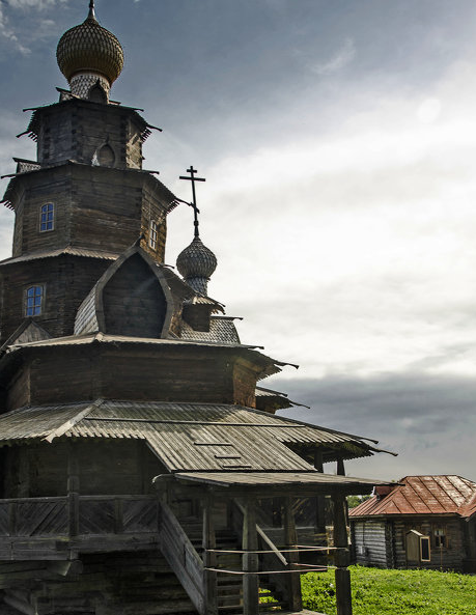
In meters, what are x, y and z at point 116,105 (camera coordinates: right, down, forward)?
(-3.72, -6.20, 21.55)

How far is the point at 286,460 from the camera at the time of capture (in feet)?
46.0

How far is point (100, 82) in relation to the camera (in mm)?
22329

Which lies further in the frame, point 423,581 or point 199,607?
point 423,581

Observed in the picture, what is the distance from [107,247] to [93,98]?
17.5 ft

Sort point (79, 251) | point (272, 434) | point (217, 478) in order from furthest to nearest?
point (79, 251) → point (272, 434) → point (217, 478)

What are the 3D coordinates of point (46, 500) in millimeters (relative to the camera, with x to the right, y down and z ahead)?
(-3556, 3574, 12914)

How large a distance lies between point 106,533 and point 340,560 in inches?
172

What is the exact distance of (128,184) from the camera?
20690mm

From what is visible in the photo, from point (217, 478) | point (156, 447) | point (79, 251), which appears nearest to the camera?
point (217, 478)

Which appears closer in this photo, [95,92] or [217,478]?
[217,478]

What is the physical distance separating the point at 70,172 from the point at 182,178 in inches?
254

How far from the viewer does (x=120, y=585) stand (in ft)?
45.9

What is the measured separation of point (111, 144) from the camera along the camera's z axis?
69.5ft

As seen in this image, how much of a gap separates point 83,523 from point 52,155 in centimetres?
1230

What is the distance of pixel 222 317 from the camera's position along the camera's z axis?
24.2 m

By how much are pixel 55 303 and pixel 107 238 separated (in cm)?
241

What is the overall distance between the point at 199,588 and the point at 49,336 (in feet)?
30.5

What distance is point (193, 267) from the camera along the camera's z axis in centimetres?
2633

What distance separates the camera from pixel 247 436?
14.9 m

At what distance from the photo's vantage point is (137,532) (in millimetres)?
13050

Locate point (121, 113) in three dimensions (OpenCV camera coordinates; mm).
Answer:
(-3576, -5964, 21631)

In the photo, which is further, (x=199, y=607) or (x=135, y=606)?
(x=135, y=606)
